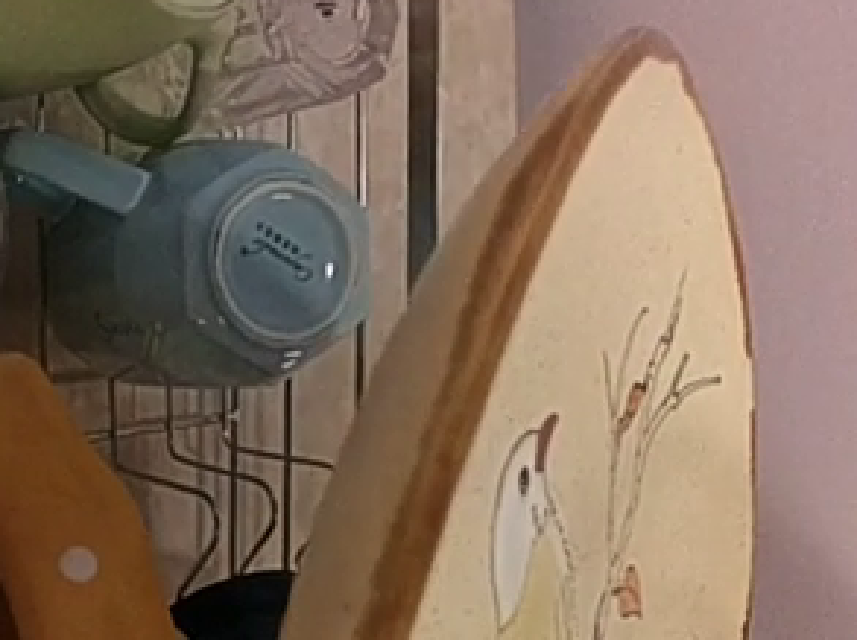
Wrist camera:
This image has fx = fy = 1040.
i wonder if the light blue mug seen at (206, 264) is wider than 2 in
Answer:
yes
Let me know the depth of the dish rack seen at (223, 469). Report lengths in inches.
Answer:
18.4
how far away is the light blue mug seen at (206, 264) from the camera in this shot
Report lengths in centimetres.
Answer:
27.1
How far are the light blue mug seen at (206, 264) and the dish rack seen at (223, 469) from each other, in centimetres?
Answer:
20.8
